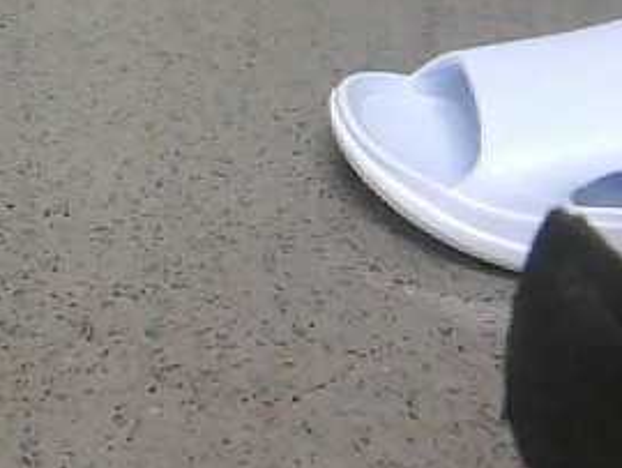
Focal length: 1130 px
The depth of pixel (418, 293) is 38cm.
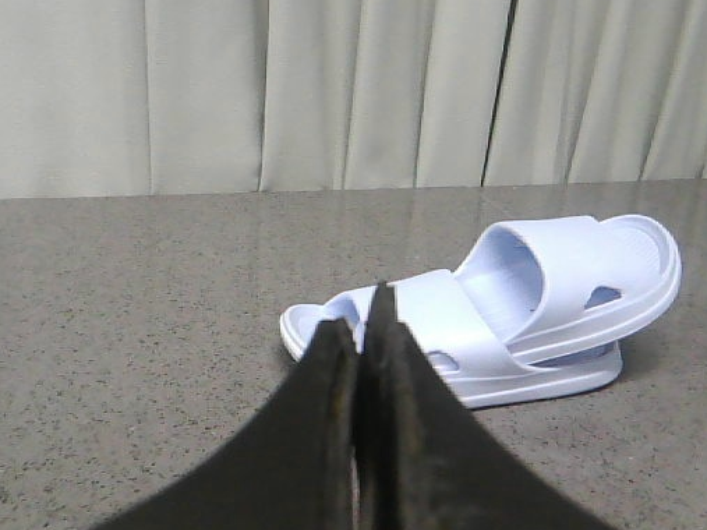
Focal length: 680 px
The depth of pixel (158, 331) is 49cm.
